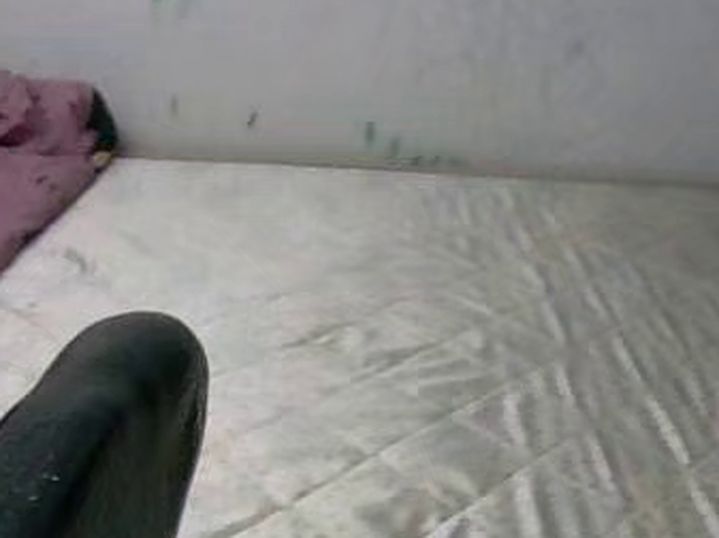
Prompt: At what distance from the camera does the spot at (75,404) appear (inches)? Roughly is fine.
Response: 3 inches

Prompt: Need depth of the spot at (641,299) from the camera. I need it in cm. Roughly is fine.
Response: 103 centimeters

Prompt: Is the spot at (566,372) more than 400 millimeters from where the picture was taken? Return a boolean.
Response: true

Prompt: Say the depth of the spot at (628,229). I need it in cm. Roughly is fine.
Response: 122 centimeters

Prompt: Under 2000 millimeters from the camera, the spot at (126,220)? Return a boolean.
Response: true

